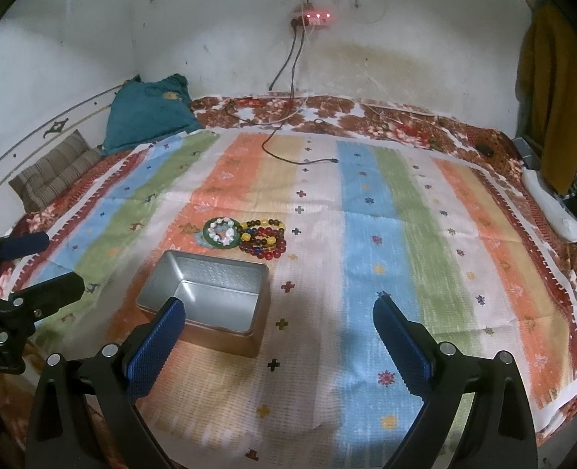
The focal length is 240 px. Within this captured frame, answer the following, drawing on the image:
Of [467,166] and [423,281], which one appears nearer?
[423,281]

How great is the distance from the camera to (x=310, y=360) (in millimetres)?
244

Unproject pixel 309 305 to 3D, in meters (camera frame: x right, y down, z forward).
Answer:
(0.028, 0.093, 0.302)

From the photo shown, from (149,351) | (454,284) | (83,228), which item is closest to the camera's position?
(149,351)

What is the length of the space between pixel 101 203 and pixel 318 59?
991 mm

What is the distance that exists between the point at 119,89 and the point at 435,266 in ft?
4.811

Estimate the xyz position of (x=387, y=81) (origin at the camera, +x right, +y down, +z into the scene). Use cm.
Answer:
(44.3, -68.1, 83.4)

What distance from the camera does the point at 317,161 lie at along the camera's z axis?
1.963ft

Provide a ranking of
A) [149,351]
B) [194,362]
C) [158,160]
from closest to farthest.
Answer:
[149,351] < [194,362] < [158,160]

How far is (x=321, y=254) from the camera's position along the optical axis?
14.56 inches

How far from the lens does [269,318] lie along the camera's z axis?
0.289m

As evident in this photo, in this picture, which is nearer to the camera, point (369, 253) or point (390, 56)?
point (369, 253)

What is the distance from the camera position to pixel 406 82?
811mm

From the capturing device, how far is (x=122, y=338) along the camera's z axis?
0.776 ft

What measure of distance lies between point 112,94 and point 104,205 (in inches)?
32.69

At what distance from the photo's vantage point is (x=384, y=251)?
1.234 ft

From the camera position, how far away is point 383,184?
52.9 centimetres

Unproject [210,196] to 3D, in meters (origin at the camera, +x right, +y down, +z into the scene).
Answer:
(-0.163, -0.079, 0.476)

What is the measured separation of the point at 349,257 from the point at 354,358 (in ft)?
0.535

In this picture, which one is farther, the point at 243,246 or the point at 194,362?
the point at 243,246

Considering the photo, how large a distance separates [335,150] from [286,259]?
0.426 metres

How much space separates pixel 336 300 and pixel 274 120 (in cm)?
73.5

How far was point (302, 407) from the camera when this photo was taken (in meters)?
0.199
